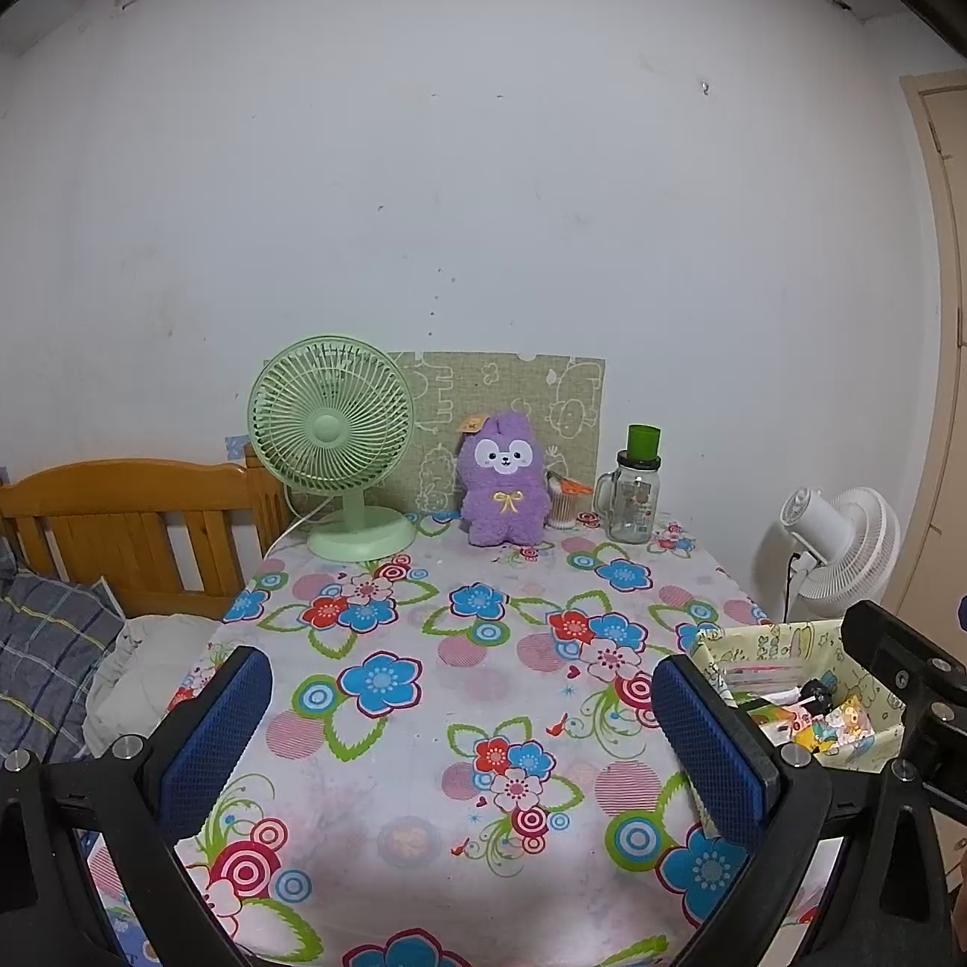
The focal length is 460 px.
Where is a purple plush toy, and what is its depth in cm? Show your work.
Position in the image: (500, 461)
Endpoints: (464, 482), (545, 476)
Apparent size = √((545 - 464)² + (482 - 476)²) = 81 px
Real size ≈ 13.0 cm
Depth = focal length · real size / apparent size = 460 · 13.0 / 81 = 73.8 cm
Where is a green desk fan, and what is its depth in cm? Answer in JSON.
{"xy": [332, 404], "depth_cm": 53.3}
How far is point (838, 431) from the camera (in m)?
0.785
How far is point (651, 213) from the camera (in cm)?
62.7
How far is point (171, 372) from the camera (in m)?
0.709
